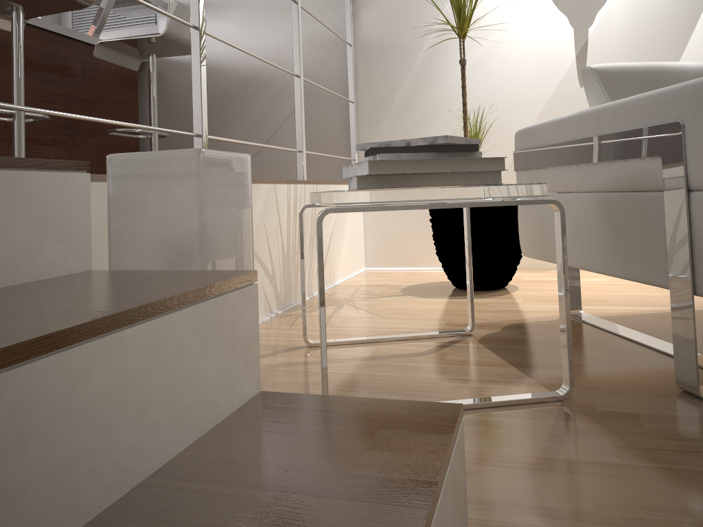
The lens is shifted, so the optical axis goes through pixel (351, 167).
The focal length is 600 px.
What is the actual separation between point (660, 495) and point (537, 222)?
0.98m

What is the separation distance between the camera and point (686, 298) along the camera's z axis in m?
1.09

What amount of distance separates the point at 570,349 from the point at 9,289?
919 millimetres

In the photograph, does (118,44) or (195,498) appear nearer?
(195,498)

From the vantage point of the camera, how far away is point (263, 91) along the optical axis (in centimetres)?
328

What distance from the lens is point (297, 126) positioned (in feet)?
7.79

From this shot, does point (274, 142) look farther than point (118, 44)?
Yes

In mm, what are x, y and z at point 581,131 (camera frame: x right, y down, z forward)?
(552, -86, 1440)

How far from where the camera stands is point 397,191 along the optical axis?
1074 millimetres

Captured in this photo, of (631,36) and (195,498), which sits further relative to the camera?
(631,36)

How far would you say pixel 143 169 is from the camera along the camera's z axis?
1.02 meters

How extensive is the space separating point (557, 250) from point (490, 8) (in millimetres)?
2063

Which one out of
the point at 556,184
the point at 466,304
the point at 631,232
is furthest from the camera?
the point at 466,304

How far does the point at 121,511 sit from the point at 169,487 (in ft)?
0.15

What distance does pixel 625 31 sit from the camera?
277 centimetres

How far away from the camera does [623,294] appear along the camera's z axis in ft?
7.02

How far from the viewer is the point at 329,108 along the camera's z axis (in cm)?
317

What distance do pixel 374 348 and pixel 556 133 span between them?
28.6 inches

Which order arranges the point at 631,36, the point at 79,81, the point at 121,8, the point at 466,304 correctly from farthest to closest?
the point at 121,8 → the point at 79,81 → the point at 631,36 → the point at 466,304

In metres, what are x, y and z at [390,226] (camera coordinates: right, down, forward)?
(0.20, 0.30, 3.06)

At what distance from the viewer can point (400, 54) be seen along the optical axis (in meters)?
3.07

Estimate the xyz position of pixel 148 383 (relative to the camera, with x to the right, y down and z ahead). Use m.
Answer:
(-0.18, 0.19, 0.54)

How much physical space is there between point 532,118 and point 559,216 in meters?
1.85
